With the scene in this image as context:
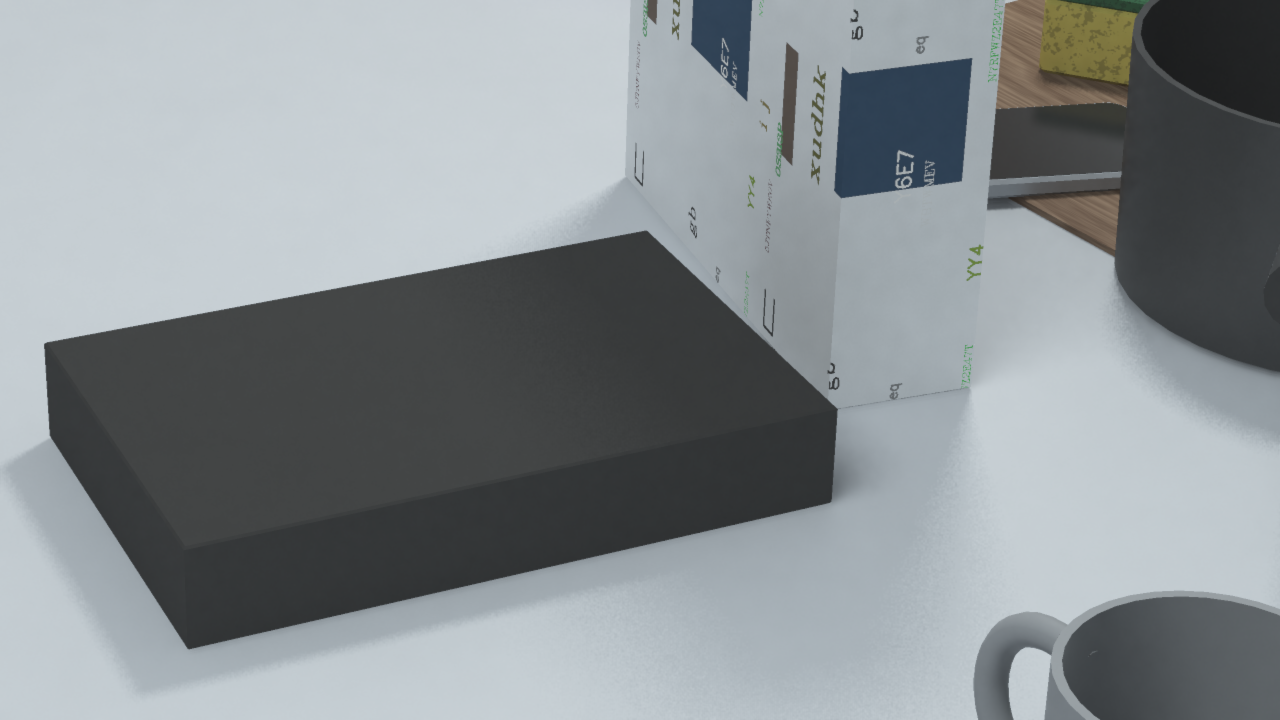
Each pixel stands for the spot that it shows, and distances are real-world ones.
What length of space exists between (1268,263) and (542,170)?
30.8cm

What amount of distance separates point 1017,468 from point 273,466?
0.261 m

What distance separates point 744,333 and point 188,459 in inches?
7.99

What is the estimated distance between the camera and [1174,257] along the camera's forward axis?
3.980 feet

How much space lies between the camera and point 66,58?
142.4cm

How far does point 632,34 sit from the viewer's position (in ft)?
4.277

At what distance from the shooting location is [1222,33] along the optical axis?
4.255ft

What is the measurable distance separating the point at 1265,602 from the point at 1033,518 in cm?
8.5

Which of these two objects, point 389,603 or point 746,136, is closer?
point 389,603

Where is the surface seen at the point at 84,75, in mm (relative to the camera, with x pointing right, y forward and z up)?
(-235, 1408, 120)

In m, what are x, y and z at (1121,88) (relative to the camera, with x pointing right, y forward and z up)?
(0.206, 1.423, 0.116)

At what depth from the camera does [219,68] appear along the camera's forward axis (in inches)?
55.87

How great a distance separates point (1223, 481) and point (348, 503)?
30.8 centimetres

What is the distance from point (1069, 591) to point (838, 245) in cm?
15.0

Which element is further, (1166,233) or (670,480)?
(1166,233)

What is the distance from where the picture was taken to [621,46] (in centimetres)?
145.3

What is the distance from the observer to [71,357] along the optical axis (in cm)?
111.1

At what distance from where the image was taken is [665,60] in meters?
1.273

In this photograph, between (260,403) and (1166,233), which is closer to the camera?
(260,403)

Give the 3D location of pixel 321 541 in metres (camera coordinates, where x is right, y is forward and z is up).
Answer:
(-0.099, 1.029, -0.056)

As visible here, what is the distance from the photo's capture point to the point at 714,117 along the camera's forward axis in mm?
1233
